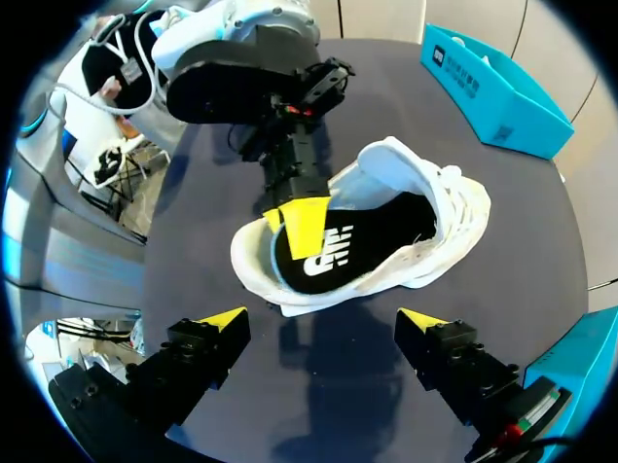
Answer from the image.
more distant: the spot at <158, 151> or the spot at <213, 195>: The spot at <158, 151>
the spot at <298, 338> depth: 211 mm
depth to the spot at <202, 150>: 349 mm
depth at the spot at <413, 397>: 159 mm
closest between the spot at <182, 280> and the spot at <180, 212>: The spot at <182, 280>
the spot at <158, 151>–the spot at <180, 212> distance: 2017 mm
